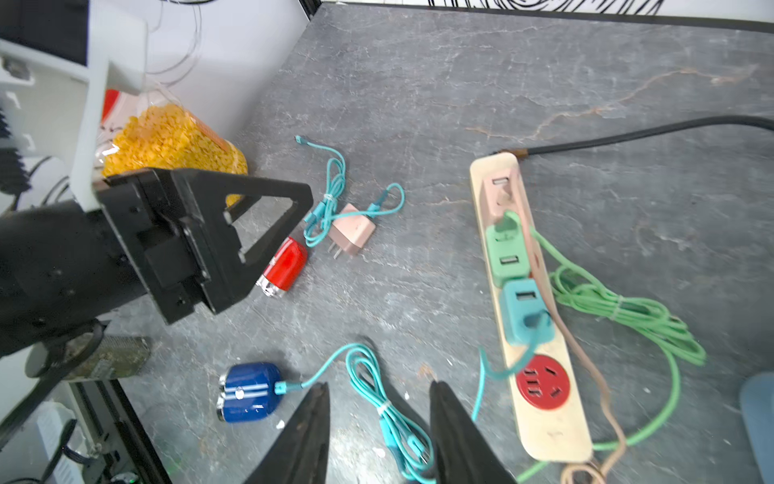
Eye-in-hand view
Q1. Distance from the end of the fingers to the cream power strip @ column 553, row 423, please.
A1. 18.6cm

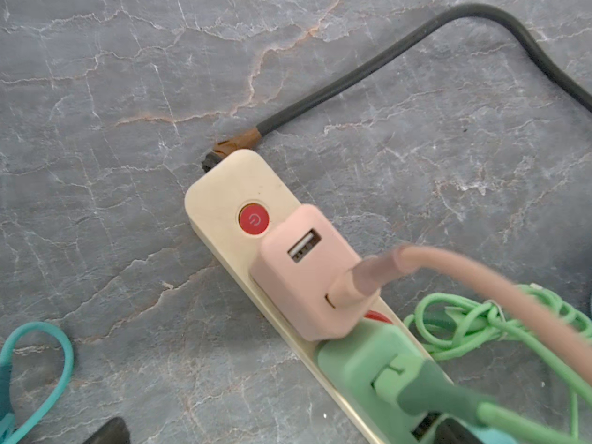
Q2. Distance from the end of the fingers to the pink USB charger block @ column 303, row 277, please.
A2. 4.3cm

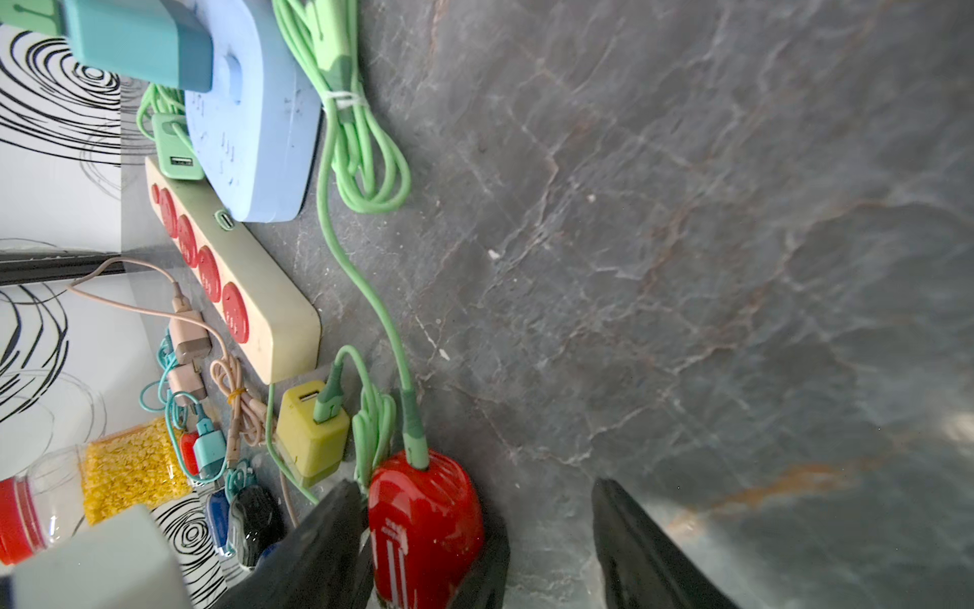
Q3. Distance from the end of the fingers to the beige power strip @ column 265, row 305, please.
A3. 16.8cm

